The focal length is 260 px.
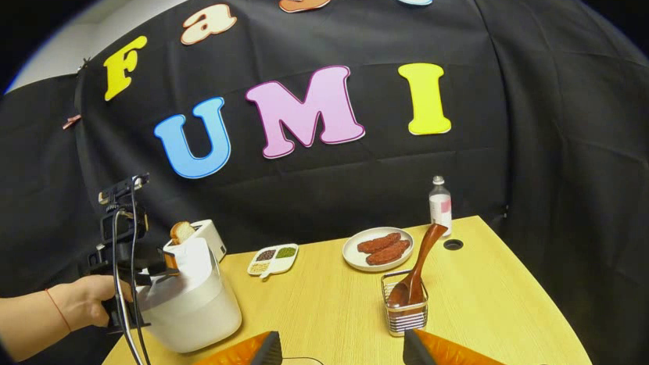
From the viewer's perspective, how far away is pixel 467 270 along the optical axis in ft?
1.61

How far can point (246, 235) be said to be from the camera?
3.116 ft

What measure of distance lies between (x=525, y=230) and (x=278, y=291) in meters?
0.96

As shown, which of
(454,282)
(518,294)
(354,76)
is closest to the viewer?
(518,294)

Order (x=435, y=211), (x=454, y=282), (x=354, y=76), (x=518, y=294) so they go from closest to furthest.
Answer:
(x=518, y=294)
(x=454, y=282)
(x=435, y=211)
(x=354, y=76)

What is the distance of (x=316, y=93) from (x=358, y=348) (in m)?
0.83

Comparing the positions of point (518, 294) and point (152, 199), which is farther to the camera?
point (152, 199)

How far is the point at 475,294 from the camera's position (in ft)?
1.34

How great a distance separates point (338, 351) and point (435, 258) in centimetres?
36.9

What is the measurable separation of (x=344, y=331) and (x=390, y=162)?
644 mm

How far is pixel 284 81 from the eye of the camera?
2.630 feet

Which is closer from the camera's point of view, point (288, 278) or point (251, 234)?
point (288, 278)

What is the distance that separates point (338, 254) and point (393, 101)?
607 mm

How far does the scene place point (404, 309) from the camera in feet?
1.16

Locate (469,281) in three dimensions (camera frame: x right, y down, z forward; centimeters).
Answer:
(32.6, 23.9, 45.2)

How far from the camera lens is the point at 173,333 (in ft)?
1.18

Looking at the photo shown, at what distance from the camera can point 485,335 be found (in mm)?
293

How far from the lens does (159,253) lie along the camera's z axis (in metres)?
0.37

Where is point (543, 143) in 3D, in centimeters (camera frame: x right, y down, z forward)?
(78.1, -21.6, 64.5)

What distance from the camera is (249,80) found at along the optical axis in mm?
799

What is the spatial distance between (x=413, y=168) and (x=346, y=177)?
9.66 inches

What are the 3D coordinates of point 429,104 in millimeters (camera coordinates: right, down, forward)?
(365, -335, 809)

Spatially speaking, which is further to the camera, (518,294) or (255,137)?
(255,137)
